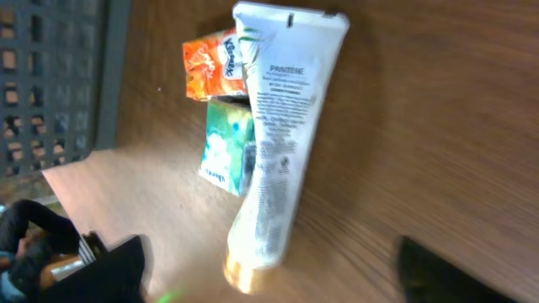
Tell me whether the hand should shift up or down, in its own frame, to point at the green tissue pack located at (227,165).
Down
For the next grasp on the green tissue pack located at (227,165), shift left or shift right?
Left
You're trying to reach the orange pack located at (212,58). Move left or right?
Left
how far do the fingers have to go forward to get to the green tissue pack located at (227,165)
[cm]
13.1 centimeters
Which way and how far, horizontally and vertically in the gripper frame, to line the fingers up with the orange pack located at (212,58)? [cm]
Left by 4.8 centimeters, then up by 4.6 centimeters
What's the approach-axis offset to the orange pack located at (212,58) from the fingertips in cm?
17.3 centimeters
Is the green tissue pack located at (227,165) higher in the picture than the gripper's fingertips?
Yes
